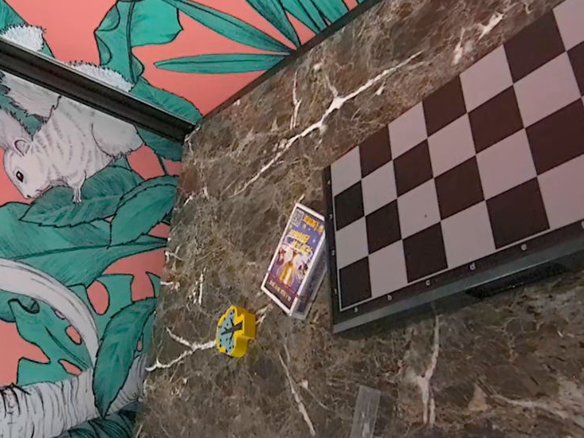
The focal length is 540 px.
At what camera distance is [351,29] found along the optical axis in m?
0.56

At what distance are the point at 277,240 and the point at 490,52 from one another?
10.49 inches

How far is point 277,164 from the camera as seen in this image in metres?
0.61

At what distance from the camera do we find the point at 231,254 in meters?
0.64

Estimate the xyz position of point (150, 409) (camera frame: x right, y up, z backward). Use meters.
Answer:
(-0.193, -0.240, -0.693)

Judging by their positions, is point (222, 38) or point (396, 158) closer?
point (396, 158)

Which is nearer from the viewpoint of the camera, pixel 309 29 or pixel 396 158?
pixel 396 158

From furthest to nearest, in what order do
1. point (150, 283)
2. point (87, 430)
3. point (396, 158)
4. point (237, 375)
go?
point (150, 283), point (87, 430), point (237, 375), point (396, 158)

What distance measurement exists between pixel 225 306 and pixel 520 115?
0.37 metres

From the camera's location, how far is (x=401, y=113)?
481 mm

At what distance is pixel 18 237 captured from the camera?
0.70 meters

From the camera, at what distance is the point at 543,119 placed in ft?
1.14

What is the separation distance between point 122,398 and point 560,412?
1.990 ft

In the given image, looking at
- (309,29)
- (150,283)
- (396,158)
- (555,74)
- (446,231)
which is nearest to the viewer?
(555,74)

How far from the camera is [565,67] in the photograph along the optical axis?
1.129 feet

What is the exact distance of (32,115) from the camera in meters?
0.74

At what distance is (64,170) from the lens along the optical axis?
75.9cm

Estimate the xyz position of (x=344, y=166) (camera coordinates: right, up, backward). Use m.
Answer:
(0.039, 0.041, -0.472)

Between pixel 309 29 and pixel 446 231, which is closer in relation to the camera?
pixel 446 231

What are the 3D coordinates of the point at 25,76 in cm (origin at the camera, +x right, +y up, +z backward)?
(-39.7, 19.7, -73.5)

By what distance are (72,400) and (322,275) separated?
442 mm

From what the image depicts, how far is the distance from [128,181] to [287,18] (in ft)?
1.16

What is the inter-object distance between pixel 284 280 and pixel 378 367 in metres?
0.13
